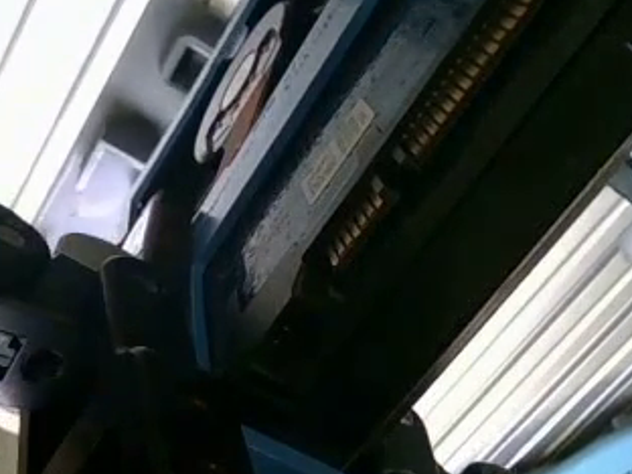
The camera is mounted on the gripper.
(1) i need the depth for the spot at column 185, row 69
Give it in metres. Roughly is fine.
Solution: Roughly 0.41 metres.
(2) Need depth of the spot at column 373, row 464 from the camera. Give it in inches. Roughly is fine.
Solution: 4 inches or so.
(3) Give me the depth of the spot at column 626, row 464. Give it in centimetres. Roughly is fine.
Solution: Depth: 57 centimetres.
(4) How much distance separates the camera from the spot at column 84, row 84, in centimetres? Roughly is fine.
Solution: Maybe 44 centimetres.
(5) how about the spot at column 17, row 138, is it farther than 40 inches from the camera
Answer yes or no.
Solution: No
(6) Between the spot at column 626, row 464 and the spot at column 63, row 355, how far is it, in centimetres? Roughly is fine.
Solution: Close to 54 centimetres.
